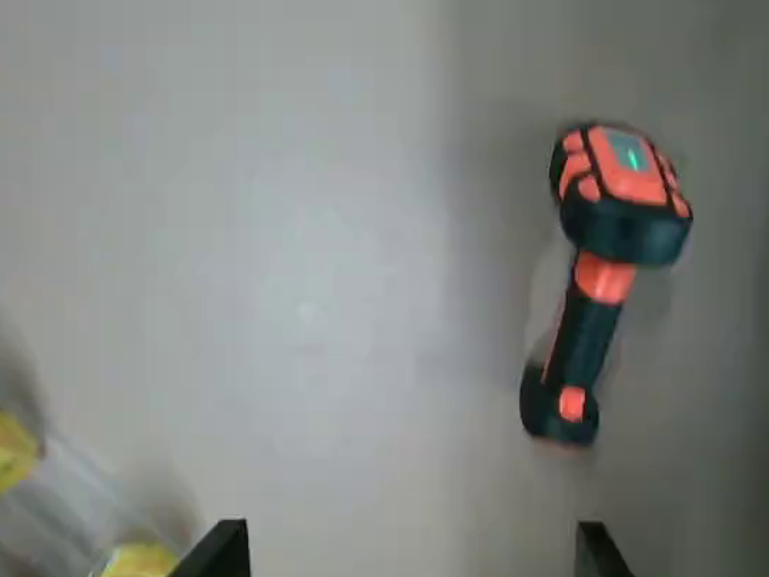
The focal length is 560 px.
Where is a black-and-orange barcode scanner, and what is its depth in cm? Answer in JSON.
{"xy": [624, 210], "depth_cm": 28.1}
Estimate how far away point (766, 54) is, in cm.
33.5
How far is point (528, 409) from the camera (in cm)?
36.6
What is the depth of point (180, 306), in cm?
39.9
